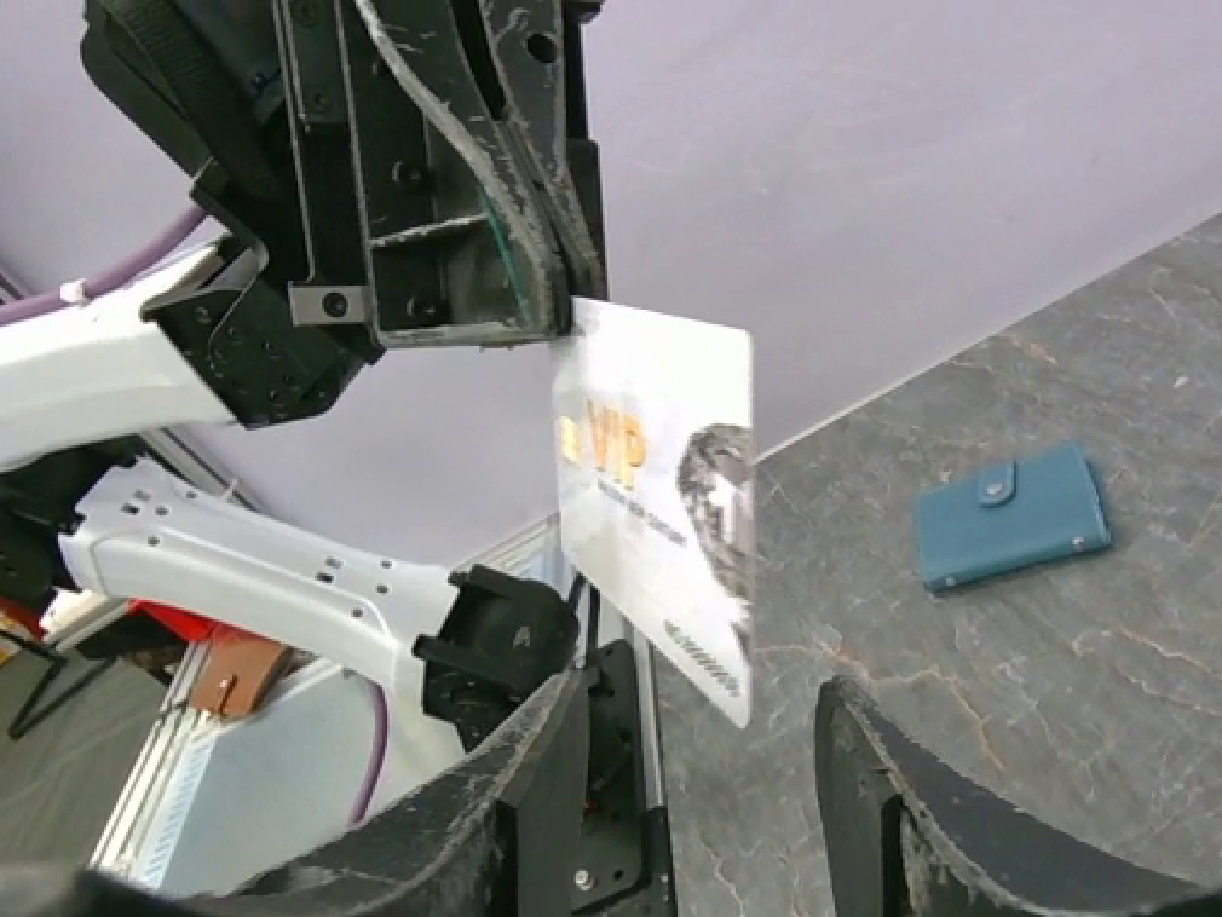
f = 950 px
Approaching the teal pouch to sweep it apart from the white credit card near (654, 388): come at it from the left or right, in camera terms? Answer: left
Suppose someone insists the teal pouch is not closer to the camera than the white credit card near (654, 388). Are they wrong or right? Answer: right
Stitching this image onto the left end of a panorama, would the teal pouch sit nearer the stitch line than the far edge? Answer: yes
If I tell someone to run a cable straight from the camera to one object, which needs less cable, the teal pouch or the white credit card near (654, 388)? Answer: the white credit card
